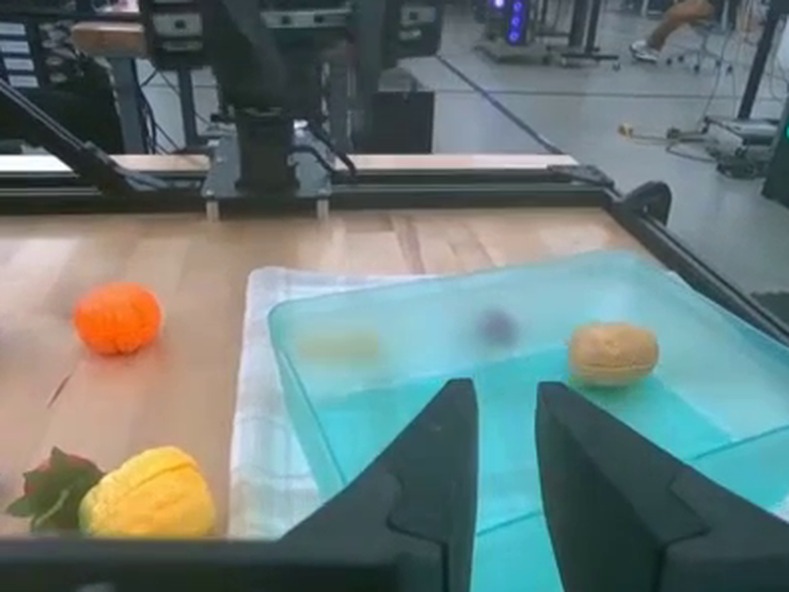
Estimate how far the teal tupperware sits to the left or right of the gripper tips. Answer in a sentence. The side offset from the fingertips to the teal tupperware works out to 17.0 centimeters right.
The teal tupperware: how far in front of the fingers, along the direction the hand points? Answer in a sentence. The along-axis distance from the fingertips to the teal tupperware works out to 24.6 centimeters.
